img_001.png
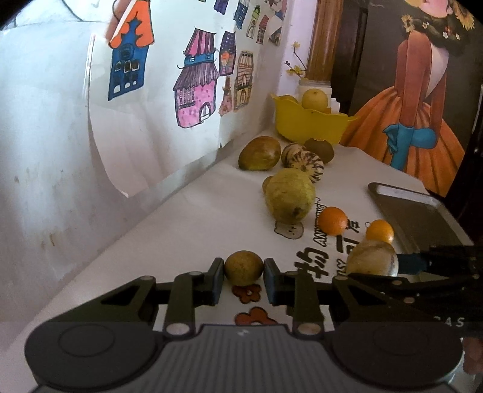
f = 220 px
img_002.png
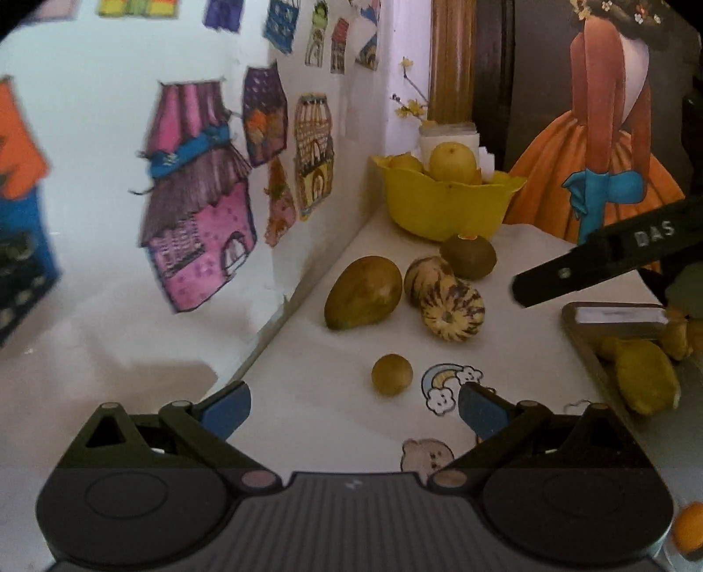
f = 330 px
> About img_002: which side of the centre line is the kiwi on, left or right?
right
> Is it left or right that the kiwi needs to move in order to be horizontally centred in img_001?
left
